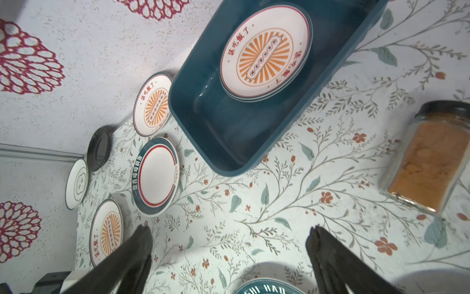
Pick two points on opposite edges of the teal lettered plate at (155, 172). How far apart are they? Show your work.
Real size ≈ 18.0 cm
Edge pixels: (155, 138), (155, 215)
Apparent size = 215 - 138 = 77 px
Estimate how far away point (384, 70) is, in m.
0.229
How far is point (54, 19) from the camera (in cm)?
32.5
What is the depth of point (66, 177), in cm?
67.8
